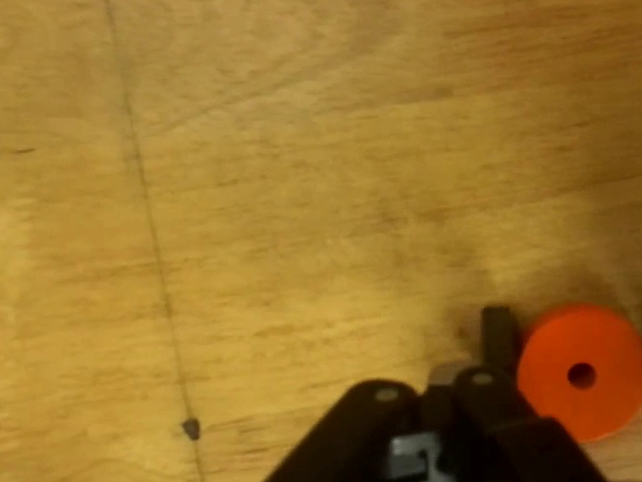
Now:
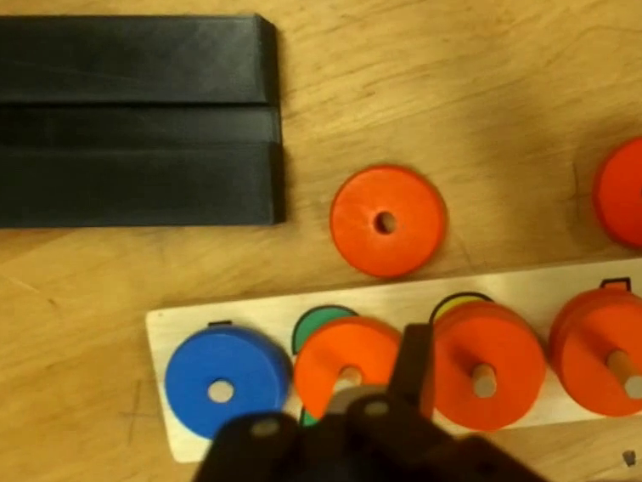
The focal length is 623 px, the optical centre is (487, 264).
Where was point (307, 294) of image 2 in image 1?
out of view
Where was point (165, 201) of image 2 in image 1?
out of view
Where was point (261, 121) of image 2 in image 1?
out of view
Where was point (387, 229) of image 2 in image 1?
out of view
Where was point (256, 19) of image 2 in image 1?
out of view
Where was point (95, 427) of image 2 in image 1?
out of view
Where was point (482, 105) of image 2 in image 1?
out of view
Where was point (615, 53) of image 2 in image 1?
out of view
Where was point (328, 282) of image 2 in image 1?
out of view
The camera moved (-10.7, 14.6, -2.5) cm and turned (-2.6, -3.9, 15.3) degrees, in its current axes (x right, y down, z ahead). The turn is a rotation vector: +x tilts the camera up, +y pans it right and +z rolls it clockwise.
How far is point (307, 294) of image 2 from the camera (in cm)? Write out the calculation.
Match in image 1: out of view, so can't triangulate
Depth: about 20.2 cm
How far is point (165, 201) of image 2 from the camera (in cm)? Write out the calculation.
Match in image 1: out of view, so can't triangulate
Depth: about 19.4 cm
